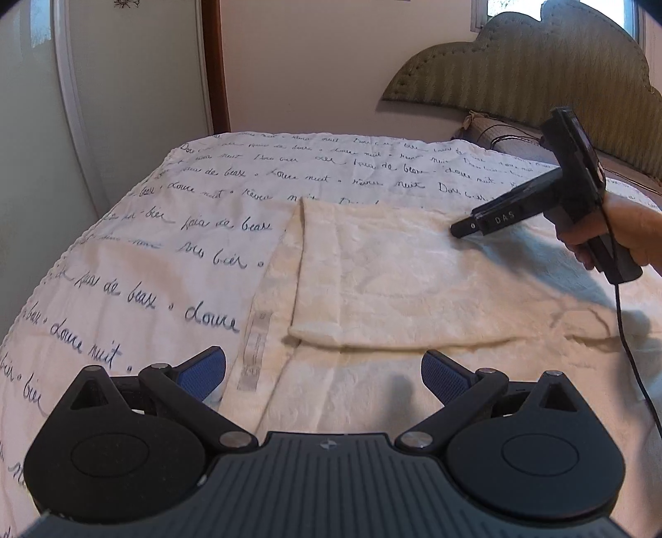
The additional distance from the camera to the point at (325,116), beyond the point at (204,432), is 1.225 m.
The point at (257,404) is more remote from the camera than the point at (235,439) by 0.141 m.
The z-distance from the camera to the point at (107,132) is 0.649 m.
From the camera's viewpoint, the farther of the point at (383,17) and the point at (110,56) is the point at (383,17).
